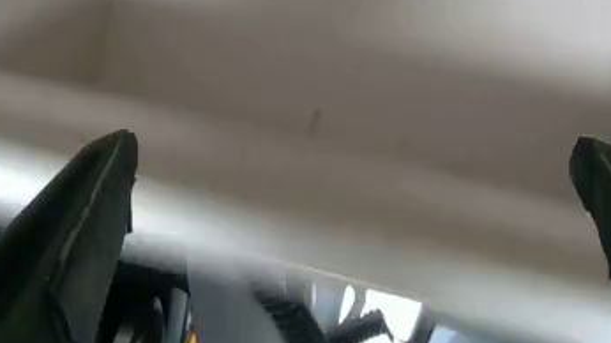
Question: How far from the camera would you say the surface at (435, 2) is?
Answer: about 32.9 centimetres

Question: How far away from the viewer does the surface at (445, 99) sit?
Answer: about 33.7 centimetres

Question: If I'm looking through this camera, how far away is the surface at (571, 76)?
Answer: about 32.7 centimetres

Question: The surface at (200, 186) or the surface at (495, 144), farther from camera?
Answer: the surface at (495, 144)

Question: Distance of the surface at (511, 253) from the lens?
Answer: about 18.9 centimetres

